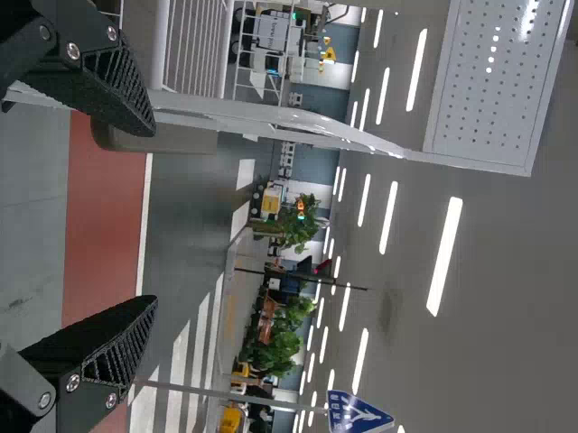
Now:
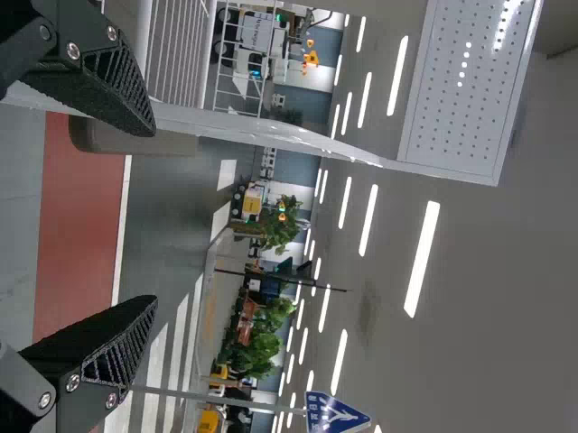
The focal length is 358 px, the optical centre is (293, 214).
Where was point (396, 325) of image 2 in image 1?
[418, 323]
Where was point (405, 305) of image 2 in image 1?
[428, 303]
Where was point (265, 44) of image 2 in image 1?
[282, 43]
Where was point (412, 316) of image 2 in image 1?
[435, 314]
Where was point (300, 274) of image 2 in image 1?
[319, 273]
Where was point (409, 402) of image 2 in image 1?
[433, 403]
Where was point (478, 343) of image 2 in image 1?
[505, 342]
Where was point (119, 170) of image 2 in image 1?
[141, 170]
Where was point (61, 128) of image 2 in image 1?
[85, 128]
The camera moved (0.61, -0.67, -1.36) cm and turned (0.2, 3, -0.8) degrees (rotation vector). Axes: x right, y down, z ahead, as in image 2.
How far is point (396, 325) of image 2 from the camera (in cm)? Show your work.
In image 1: (418, 323)
Lens distortion: small
Without the rotation = (418, 323) rotated by (-0.2, -3, 0.8) degrees = (396, 324)
Parallax in y = 324 − 325 = -1 px, too small to triangulate
Depth ≈ 428.7 cm
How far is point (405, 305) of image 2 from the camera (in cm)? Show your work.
In image 1: (428, 303)
Lens distortion: small
Without the rotation = (428, 303) rotated by (-0.2, -3, 0.8) degrees = (406, 304)
Parallax in x = 406 − 405 = 1 px, too small to triangulate
Depth ≈ 404.6 cm
